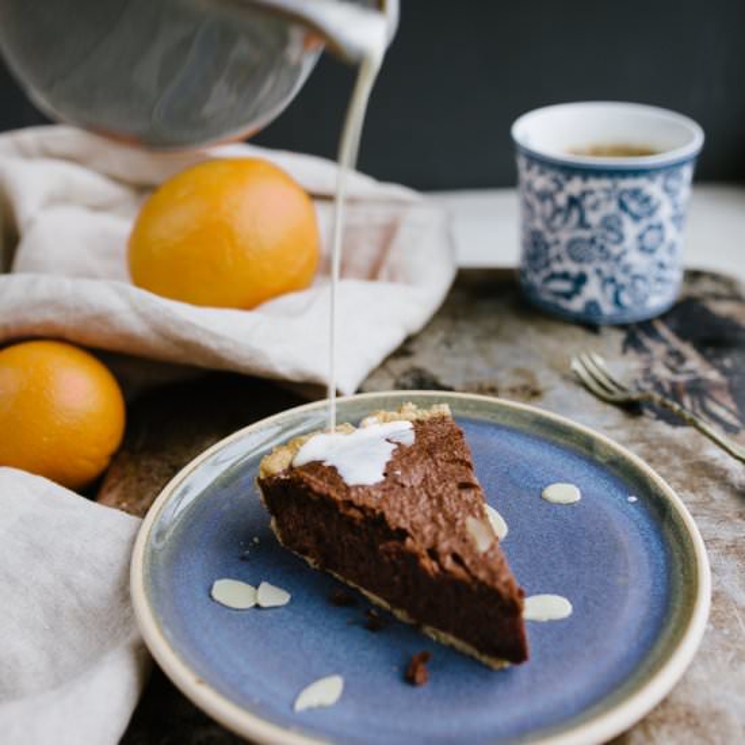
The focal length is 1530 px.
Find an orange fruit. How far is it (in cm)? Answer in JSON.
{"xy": [225, 236], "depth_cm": 64.6}
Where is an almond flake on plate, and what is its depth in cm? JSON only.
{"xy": [320, 692], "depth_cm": 48.4}
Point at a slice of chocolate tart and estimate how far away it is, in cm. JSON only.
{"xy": [401, 526], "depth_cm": 51.5}
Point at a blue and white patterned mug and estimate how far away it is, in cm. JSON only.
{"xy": [604, 207], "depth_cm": 68.0}
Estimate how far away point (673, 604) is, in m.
0.507
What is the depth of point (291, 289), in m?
0.683
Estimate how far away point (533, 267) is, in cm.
71.4
